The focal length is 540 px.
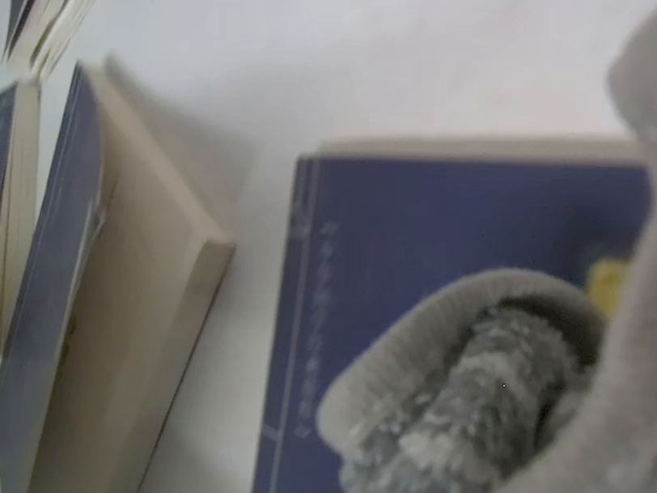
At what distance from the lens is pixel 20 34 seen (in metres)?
0.334

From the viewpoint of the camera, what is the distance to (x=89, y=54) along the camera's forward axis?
268mm

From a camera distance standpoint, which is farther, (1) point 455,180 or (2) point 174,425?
(2) point 174,425

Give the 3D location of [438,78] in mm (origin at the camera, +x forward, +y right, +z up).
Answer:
(120, 24, 33)

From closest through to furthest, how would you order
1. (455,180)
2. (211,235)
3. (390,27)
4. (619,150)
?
(619,150) < (455,180) < (390,27) < (211,235)

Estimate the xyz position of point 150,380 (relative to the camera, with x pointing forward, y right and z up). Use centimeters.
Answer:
(19.3, -5.5, -4.2)

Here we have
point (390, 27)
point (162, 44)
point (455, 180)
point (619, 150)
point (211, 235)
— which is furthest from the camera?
point (162, 44)

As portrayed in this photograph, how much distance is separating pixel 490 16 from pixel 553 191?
38 mm

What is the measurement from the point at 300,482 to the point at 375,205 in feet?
0.219

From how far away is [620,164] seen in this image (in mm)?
86

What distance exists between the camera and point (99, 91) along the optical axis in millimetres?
241

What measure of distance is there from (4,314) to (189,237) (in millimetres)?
176

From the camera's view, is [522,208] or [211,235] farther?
[211,235]

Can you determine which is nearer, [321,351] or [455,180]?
[455,180]

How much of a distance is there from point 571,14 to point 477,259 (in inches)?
1.76

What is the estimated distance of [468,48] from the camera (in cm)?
11.5

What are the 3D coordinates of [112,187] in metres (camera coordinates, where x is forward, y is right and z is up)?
(0.224, -0.071, 0.017)

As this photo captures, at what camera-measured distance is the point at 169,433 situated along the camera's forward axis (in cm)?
19.1

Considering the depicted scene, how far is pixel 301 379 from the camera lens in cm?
14.1

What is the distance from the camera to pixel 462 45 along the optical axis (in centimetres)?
11.6

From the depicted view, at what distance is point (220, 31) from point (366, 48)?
0.067 metres

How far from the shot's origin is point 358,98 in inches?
5.44

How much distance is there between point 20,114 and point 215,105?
0.172 meters
